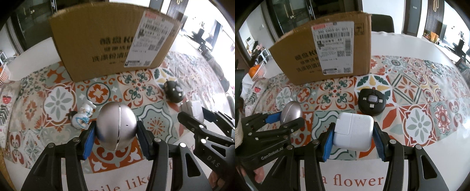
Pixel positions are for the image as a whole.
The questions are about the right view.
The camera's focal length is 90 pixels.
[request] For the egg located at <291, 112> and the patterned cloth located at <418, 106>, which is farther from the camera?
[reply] patterned cloth
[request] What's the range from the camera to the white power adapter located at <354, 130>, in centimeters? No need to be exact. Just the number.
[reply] 10
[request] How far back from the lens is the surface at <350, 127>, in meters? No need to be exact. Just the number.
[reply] 0.10
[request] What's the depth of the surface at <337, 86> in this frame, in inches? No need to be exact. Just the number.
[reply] 9
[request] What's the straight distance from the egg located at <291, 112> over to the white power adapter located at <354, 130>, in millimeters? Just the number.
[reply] 114
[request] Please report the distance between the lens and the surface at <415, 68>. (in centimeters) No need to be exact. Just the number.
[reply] 23
